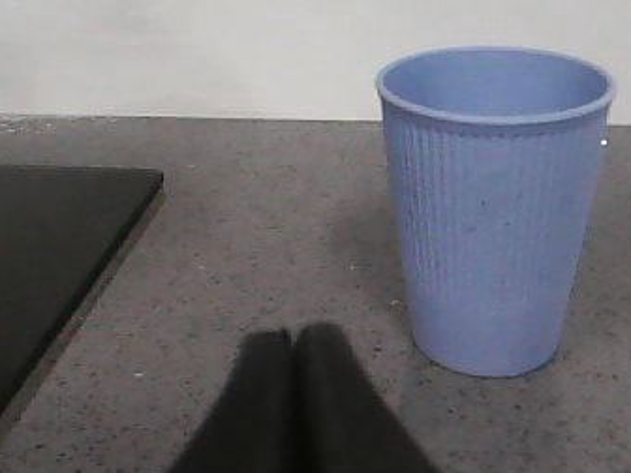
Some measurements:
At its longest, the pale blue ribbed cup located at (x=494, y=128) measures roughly five inches.
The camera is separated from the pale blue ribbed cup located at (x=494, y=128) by eleven inches.
